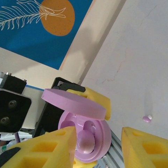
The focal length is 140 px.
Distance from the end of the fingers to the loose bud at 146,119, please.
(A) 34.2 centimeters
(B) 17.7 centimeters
(A)
